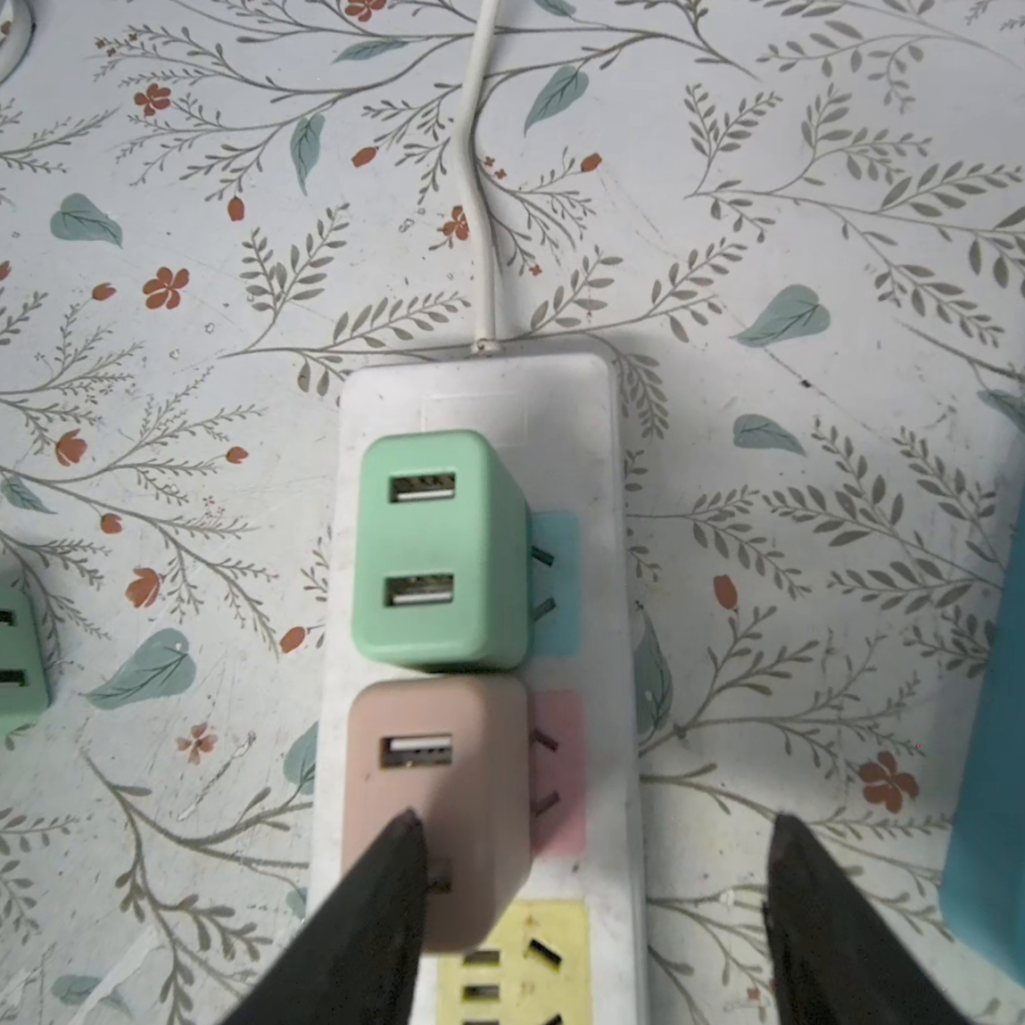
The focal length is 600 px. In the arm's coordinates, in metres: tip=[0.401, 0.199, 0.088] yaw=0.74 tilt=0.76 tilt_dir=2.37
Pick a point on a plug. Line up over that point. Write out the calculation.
Plug: pixel (435, 758)
Spot straight below the gripper: (602, 800)
Offset right in the picture ≈ -0.027 m
Offset up in the picture ≈ 0.012 m
Picture right, in the arm's axes = (cos(yaw), sin(yaw)) = (cos(0.74), sin(0.74)) = (0.738, 0.674)
Picture up, in the arm's axes = (-sin(yaw), cos(yaw)) = (-0.674, 0.738)
Move = offset right · picture right + offset up · picture up = -0.027 · (0.738, 0.674) + 0.012 · (-0.674, 0.738) = (-0.028, -0.009) m
Goal = tip + move = (0.401, 0.199) + (-0.028, -0.009) = (0.373, 0.190) m
Length of the move = √((-0.028)² + (-0.009)²) = 0.029 m
Lined up already (within 0.02 m)? 0.029 ≥ 0.02, so no
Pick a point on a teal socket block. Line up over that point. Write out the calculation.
Teal socket block: pixel (442, 521)
Spot straight below the gripper: (602, 800)
Offset right in the picture ≈ -0.027 m
Offset up in the picture ≈ 0.050 m
Picture right, in the arm's axes = (cos(yaw), sin(yaw)) = (cos(0.74), sin(0.74)) = (0.738, 0.674)
Picture up, in the arm's axes = (-sin(yaw), cos(yaw)) = (-0.674, 0.738)
Move = offset right · picture right + offset up · picture up = -0.027 · (0.738, 0.674) + 0.050 · (-0.674, 0.738) = (-0.054, 0.019) m
Goal = tip + move = (0.401, 0.199) + (-0.054, 0.019) = (0.347, 0.218) m
Length of the move = √((-0.054)² + 0.019²) = 0.057 m
Lined up already (within 0.02 m)? 0.057 ≥ 0.02, so no
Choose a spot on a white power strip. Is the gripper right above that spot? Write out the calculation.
White power strip: pixel (542, 401)
Spot straight below the gripper: (602, 800)
Offset right in the picture ≈ -0.016 m
Offset up in the picture ≈ 0.094 m
Picture right, in the arm's axes = (cos(yaw), sin(yaw)) = (cos(0.74), sin(0.74)) = (0.738, 0.674)
Picture up, in the arm's axes = (-sin(yaw), cos(yaw)) = (-0.674, 0.738)
Move = offset right · picture right + offset up · picture up = -0.016 · (0.738, 0.674) + 0.094 · (-0.674, 0.738) = (-0.075, 0.059) m
Goal = tip + move = (0.401, 0.199) + (-0.075, 0.059) = (0.326, 0.258) m
Length of the move = √((-0.075)² + 0.059²) = 0.095 m
Lined up (within 0.02 m)? 0.095 ≥ 0.02, so no
